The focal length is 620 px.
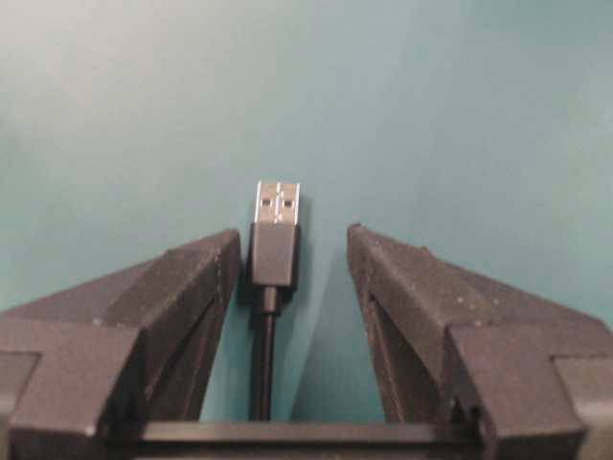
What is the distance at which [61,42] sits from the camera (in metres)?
0.17

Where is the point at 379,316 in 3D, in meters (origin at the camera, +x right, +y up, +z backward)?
(0.016, -0.016, -0.131)

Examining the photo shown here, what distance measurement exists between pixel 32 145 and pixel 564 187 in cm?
13.6

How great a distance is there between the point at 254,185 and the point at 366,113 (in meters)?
0.04

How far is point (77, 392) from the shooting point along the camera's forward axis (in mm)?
68

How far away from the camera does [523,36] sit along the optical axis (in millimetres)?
163

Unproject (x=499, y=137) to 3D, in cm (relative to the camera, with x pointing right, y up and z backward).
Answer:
(4.9, 2.5, -15.5)

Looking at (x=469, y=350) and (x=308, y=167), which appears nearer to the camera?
(x=469, y=350)

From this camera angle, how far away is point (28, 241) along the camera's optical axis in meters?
0.16

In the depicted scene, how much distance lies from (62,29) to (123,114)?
0.108 ft

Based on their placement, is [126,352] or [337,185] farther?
[337,185]

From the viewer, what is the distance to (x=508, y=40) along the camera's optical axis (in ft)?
0.53

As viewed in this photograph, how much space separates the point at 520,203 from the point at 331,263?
0.156 ft

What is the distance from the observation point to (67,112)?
6.53 inches

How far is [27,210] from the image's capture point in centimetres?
16.0

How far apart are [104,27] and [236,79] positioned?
0.04m

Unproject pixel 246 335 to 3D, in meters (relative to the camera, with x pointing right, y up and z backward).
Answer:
(-0.014, -0.025, -0.161)

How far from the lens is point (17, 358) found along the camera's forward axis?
73mm

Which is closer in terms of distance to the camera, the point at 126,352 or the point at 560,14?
the point at 126,352

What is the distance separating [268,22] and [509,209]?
3.18 inches

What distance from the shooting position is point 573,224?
0.482ft
